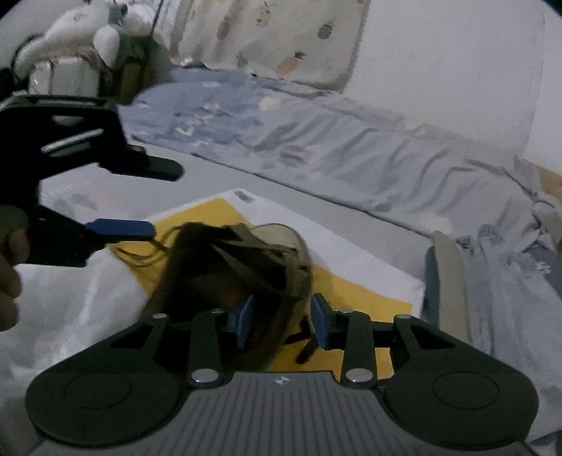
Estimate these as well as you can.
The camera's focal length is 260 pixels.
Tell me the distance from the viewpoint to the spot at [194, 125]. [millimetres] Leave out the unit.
803
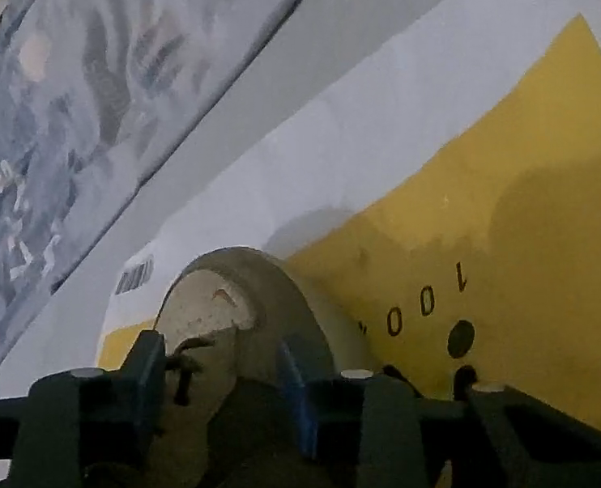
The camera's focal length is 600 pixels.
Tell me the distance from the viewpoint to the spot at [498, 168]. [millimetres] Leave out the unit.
193
